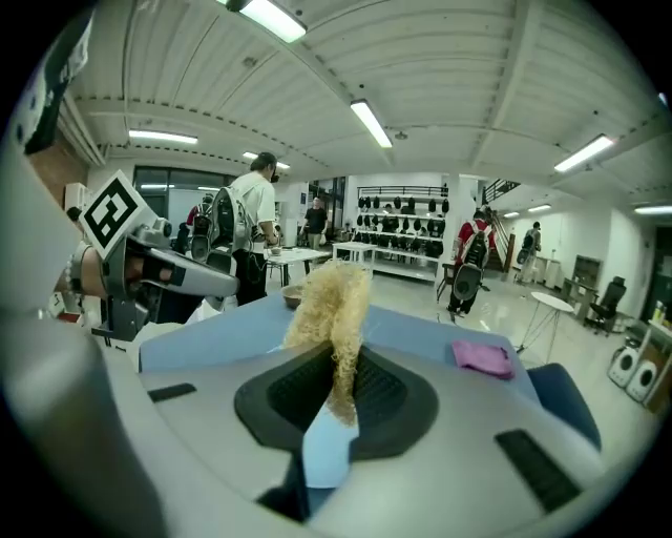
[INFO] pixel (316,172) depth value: 4176 mm
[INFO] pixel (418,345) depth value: 342 mm
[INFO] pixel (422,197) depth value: 2723 mm
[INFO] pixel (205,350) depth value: 259 mm
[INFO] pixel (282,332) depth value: 366 mm
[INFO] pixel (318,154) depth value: 3311 mm
